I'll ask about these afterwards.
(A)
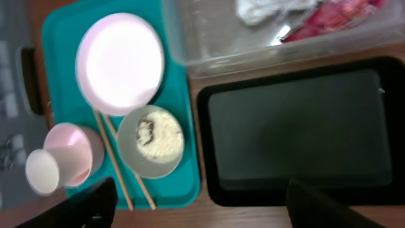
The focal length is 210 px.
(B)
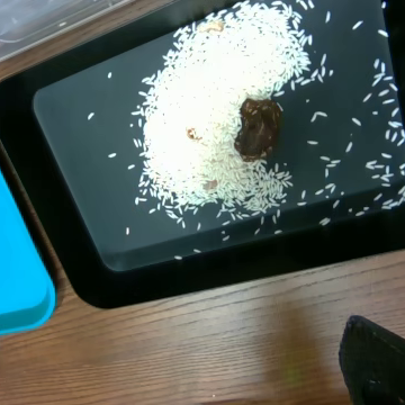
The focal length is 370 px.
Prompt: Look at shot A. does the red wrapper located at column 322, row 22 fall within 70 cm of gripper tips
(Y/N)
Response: Y

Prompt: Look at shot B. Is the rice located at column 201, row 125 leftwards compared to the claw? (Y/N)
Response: N

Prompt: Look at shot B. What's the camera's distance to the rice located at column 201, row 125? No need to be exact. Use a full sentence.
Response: The distance between the lens and the rice located at column 201, row 125 is 26 cm.

